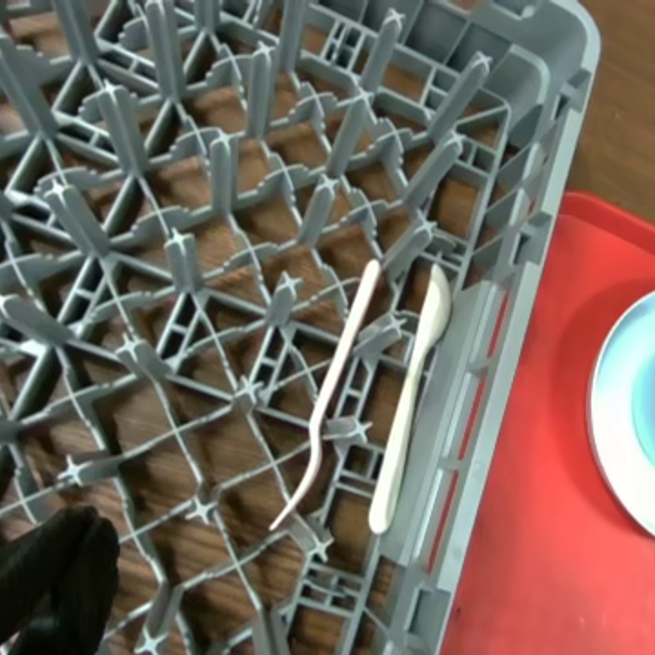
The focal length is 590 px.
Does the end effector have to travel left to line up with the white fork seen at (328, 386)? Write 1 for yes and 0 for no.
1
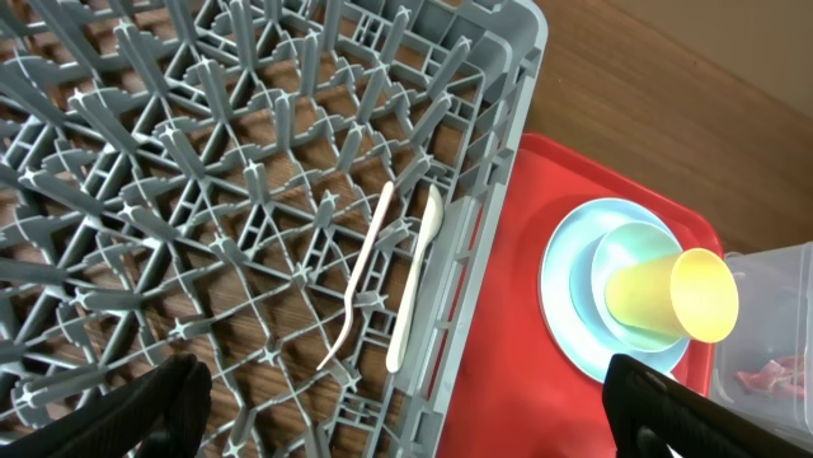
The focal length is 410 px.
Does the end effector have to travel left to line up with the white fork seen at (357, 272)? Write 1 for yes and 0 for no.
1
